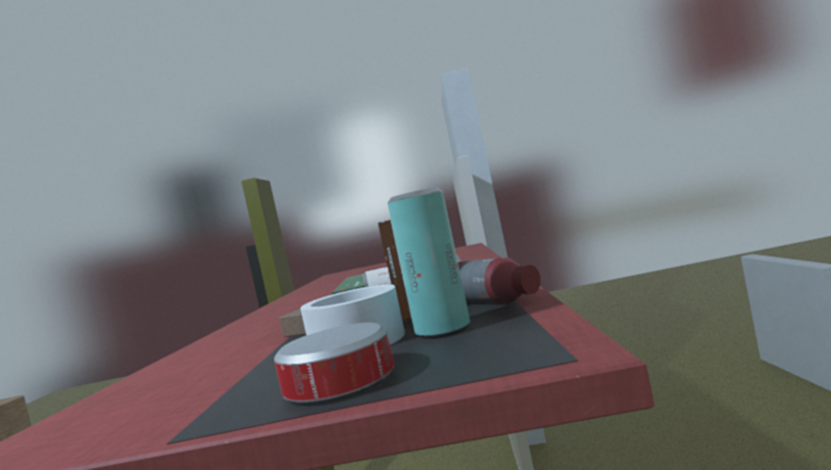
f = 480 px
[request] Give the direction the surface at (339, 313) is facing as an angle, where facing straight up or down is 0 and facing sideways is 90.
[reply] Approximately 90 degrees
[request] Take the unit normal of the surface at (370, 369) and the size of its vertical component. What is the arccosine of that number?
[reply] Approximately 90 degrees
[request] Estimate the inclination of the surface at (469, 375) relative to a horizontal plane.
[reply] Approximately 0 degrees
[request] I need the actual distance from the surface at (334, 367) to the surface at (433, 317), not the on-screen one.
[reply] Approximately 0.128 metres
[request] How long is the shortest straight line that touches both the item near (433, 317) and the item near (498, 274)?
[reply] Approximately 0.050 metres
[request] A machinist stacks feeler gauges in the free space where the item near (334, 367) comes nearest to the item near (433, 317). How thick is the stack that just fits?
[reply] Approximately 0.055 metres
